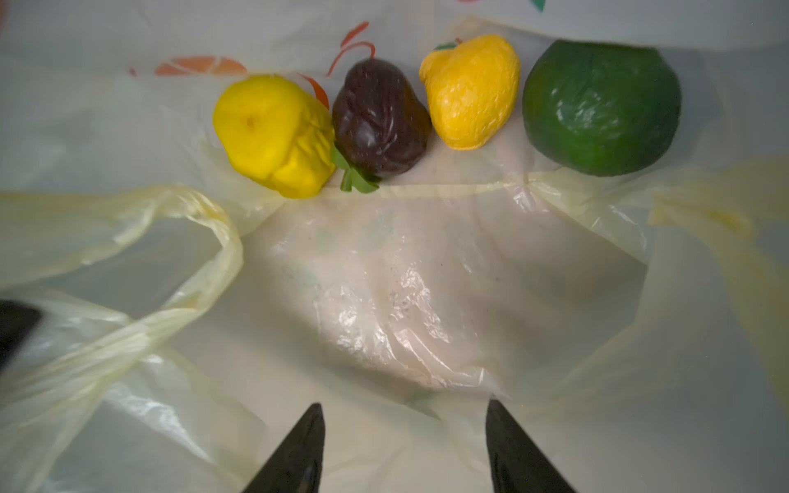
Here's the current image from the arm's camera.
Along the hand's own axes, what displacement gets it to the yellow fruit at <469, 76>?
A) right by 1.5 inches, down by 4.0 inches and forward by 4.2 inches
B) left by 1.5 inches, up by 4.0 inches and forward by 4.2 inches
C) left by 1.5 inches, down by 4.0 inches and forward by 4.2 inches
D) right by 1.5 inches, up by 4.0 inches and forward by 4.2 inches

D

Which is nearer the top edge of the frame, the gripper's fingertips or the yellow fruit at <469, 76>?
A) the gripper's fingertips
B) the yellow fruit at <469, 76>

B

